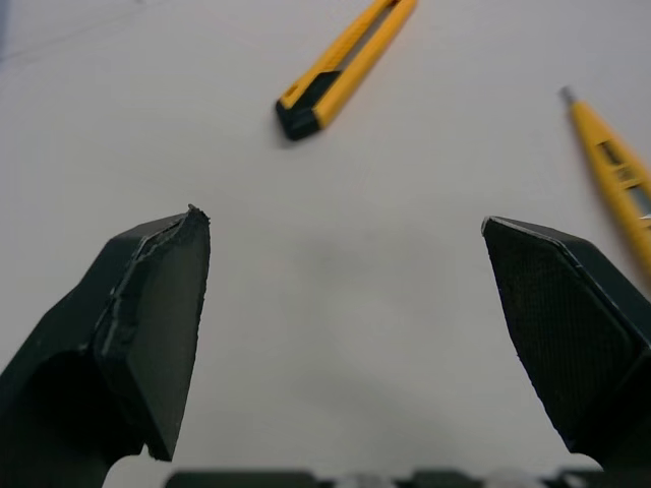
For this photo, is pixel (536, 281) or the knife @ (345, 67) closer to the camera?
=> pixel (536, 281)
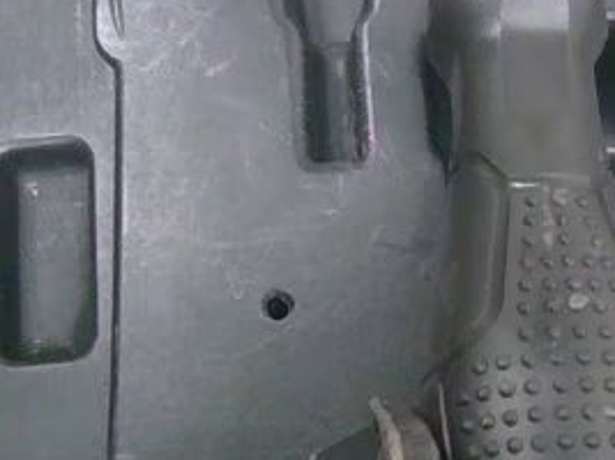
For this photo, is pixel (406, 346) or the screwdriver @ (558, 336) closer to the camera?
=> the screwdriver @ (558, 336)
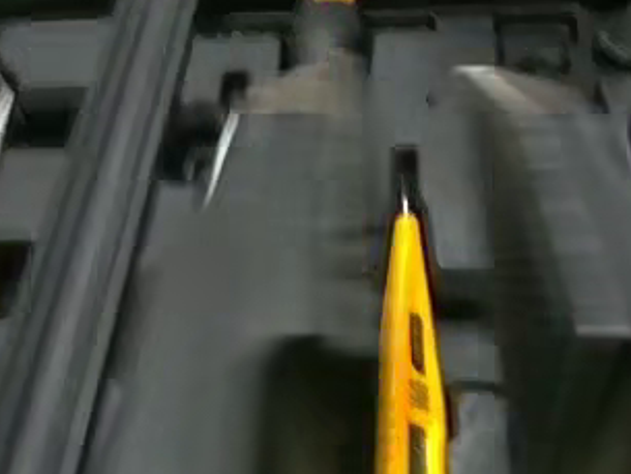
For this photo, is pixel (468, 431) or pixel (551, 11) closer to the camera?
=> pixel (468, 431)
